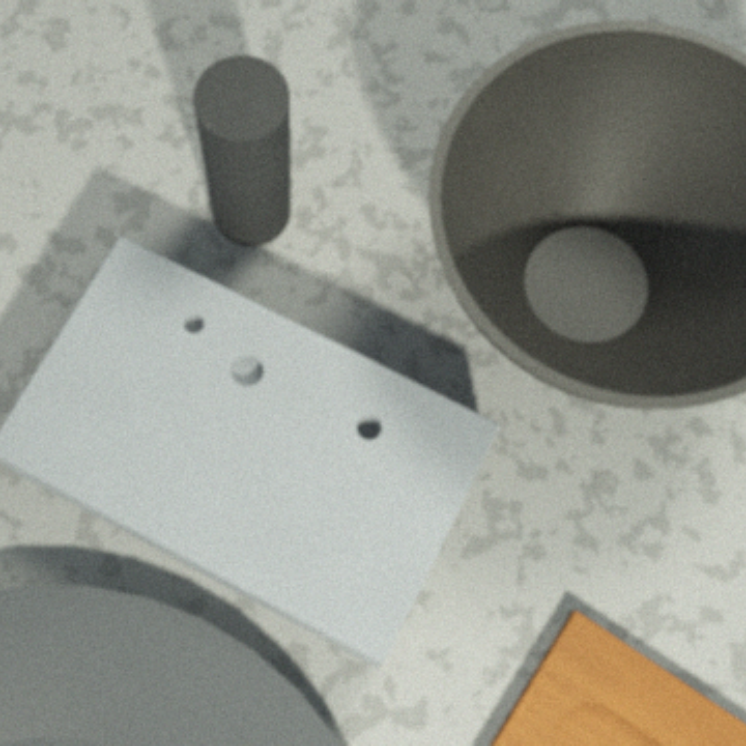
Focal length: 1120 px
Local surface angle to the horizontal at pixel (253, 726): 10 degrees
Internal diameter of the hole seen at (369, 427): 1 cm
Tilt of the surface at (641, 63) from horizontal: 68 degrees
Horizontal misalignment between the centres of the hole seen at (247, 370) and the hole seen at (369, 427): 5 cm
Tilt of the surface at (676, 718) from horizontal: 0 degrees
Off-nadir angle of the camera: 17 degrees
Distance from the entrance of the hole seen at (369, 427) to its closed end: 1 cm
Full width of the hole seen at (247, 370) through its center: 1 cm
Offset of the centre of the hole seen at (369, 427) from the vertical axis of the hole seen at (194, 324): 7 cm
